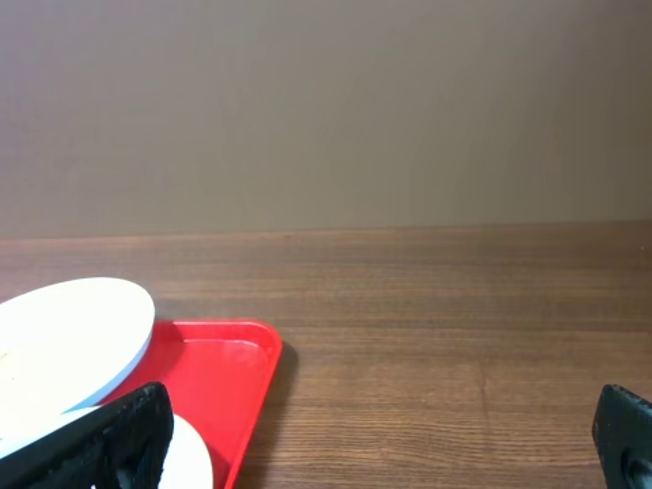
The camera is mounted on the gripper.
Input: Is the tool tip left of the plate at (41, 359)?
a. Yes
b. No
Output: b. No
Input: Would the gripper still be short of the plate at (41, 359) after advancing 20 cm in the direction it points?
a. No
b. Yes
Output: b. Yes
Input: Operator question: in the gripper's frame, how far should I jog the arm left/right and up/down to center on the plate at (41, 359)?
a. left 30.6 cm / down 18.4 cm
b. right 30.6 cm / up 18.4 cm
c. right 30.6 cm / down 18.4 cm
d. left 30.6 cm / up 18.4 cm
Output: a. left 30.6 cm / down 18.4 cm
